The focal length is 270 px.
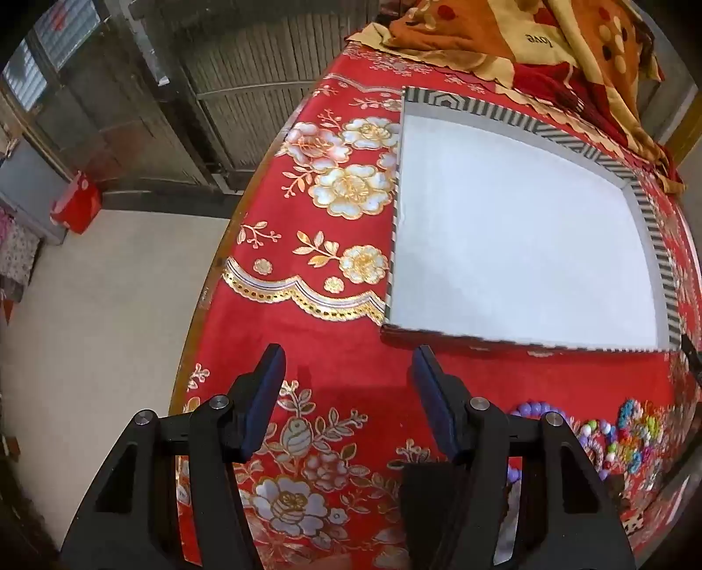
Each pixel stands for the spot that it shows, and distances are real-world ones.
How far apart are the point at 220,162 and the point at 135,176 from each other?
25.19 inches

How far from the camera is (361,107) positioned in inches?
9.55

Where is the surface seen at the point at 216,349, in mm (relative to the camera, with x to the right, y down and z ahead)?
(-84, 40, 156)

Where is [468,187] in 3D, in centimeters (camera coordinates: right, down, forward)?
(10.1, -8.3, 19.8)

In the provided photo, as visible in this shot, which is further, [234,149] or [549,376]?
[234,149]

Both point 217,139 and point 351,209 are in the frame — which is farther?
point 217,139

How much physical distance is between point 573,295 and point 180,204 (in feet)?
5.203

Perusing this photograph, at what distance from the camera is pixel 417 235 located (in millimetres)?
185

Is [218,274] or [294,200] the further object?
[294,200]

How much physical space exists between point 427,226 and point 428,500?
17.7 cm

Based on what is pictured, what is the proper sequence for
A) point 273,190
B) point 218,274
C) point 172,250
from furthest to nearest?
point 172,250, point 273,190, point 218,274

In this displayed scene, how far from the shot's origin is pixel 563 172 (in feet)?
0.674

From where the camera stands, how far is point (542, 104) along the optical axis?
0.835ft

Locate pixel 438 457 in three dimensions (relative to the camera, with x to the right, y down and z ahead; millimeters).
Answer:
(57, 106, 137)

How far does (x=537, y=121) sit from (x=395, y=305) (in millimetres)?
248

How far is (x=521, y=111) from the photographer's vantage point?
0.816ft

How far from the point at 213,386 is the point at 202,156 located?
1.185 metres

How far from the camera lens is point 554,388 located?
0.470 feet

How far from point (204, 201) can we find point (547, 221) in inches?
56.29

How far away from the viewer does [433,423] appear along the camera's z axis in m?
0.085

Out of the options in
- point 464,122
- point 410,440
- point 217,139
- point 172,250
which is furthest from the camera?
point 172,250

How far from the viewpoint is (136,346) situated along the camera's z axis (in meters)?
0.989

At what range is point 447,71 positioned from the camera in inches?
10.90
